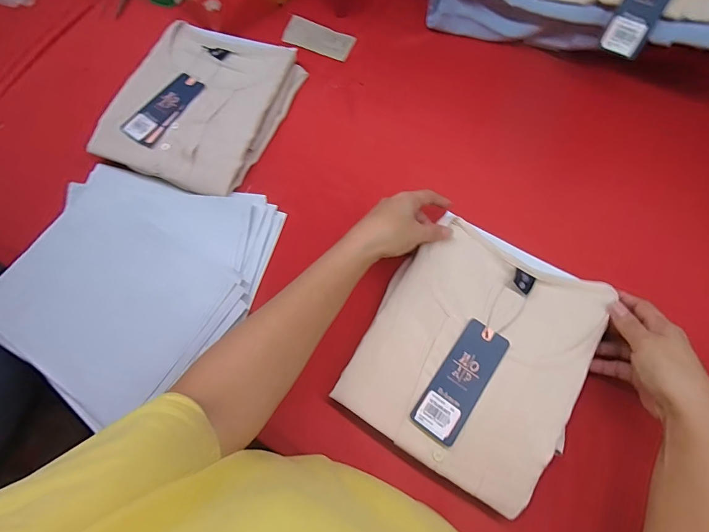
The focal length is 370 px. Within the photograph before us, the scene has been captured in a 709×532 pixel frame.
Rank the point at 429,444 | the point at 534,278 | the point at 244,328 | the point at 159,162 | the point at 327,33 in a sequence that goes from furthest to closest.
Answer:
the point at 327,33, the point at 159,162, the point at 534,278, the point at 429,444, the point at 244,328

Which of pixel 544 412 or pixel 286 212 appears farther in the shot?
pixel 286 212

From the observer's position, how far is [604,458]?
376 mm

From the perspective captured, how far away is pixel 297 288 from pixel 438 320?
156 millimetres

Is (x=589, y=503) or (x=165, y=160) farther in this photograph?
(x=165, y=160)

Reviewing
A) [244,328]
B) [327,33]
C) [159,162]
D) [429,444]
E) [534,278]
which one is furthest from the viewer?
[327,33]

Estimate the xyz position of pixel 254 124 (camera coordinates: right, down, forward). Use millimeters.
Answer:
(-137, -195, 508)

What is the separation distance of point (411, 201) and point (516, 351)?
19.0 centimetres

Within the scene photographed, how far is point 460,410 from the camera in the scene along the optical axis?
0.362 metres

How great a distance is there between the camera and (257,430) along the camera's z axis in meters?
0.331

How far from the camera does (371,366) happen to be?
0.395 m

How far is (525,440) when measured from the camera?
0.354m

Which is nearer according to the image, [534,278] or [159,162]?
[534,278]

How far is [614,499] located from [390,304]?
29.1 centimetres

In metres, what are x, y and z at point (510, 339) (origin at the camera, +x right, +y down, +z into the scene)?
(0.162, 0.076, 0.383)

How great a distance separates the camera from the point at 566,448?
0.384m

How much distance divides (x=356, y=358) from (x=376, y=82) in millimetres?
405

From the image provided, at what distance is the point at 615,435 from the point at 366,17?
65.5 centimetres

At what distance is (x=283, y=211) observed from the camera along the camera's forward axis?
489mm

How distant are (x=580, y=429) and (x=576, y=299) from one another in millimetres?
135

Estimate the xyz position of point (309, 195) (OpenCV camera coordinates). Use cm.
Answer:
(-5.9, -9.4, 49.2)

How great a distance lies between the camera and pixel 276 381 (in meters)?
0.333

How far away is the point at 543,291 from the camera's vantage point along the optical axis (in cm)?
40.0
